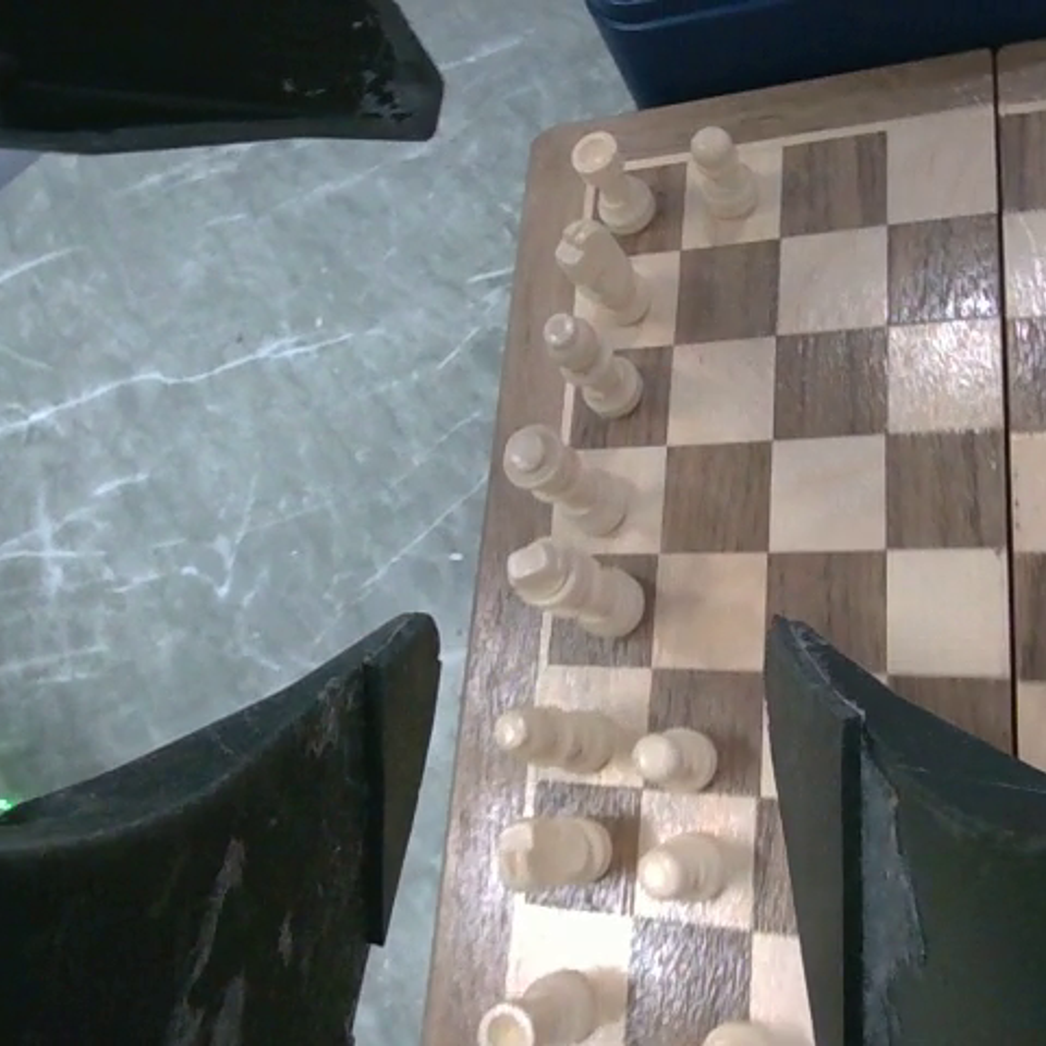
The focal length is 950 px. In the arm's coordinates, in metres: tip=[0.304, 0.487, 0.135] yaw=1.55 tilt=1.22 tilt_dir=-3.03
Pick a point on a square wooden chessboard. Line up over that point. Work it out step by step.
Square wooden chessboard: at (968, 452)
Going straight down, the gripper lands at: (738, 711)
Error right in the image: about 0.061 m
Error up in the image: about 0.061 m
Image right, in the arm's axes = (cos(yaw), sin(yaw)) = (cos(1.55), sin(1.55)) = (0.021, 1.000)
Image up, in the arm's axes = (-sin(yaw), cos(yaw)) = (-1.000, 0.021)
Move = error right * image right + error up * image up = 0.061 * (0.021, 1.000) + 0.061 * (-1.000, 0.021) = (-0.060, 0.062) m
Target = tip + move = (0.304, 0.487) + (-0.060, 0.062) = (0.244, 0.549) m
Length of the move = sqrt((-0.060)^2 + 0.062^2) = 0.086 m
Lined up before the move (within 0.02 m)? 0.086 >= 0.02, so no
